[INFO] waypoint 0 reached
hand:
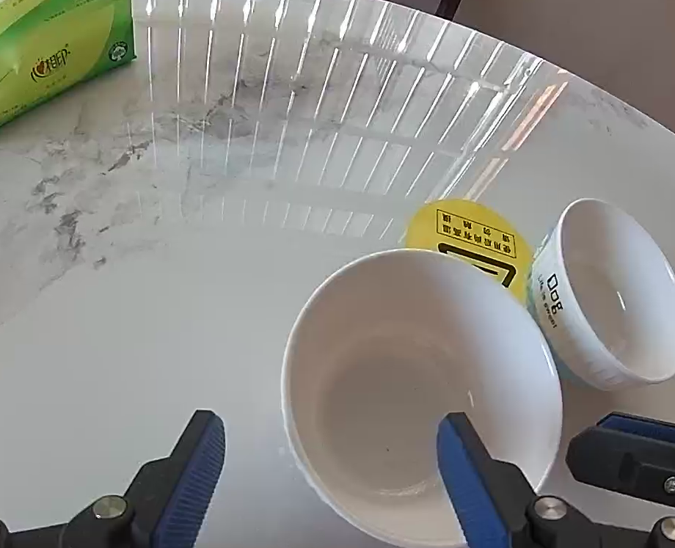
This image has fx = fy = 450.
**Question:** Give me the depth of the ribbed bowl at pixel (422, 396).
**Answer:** 0.212 metres

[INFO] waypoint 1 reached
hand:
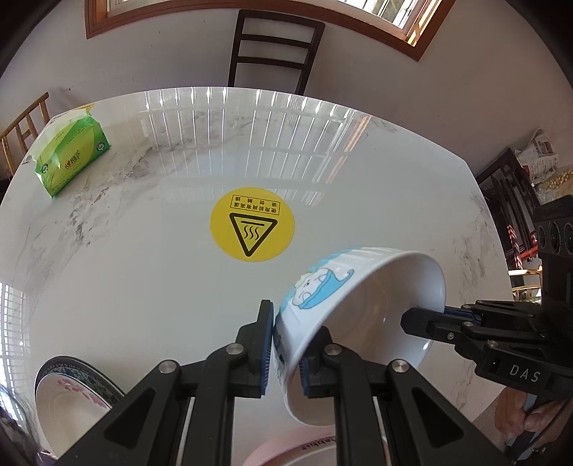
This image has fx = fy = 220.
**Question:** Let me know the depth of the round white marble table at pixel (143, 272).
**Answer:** 0.203 metres

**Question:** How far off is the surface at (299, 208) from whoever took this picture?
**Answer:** 0.275 metres

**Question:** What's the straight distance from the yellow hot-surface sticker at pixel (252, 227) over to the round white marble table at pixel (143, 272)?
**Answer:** 0.135 metres

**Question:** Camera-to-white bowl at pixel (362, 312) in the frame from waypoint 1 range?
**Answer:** 0.148 metres

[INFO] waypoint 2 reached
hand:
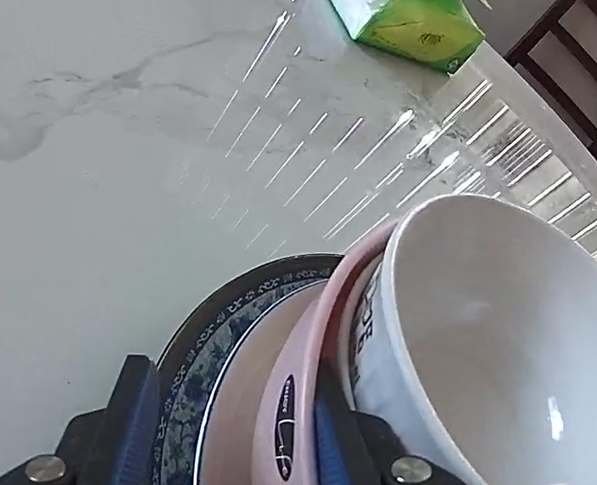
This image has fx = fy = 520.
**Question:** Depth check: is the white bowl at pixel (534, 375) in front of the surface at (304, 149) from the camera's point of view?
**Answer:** Yes

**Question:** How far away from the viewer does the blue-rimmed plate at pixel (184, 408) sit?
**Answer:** 0.168 metres

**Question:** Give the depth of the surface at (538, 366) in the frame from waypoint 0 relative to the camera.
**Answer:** 0.175 metres

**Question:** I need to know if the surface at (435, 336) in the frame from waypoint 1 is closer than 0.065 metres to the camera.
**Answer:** No

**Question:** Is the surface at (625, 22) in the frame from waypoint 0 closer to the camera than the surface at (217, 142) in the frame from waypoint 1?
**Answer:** No

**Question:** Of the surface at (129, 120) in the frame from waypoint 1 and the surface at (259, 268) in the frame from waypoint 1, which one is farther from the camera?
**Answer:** The surface at (129, 120) in the frame from waypoint 1

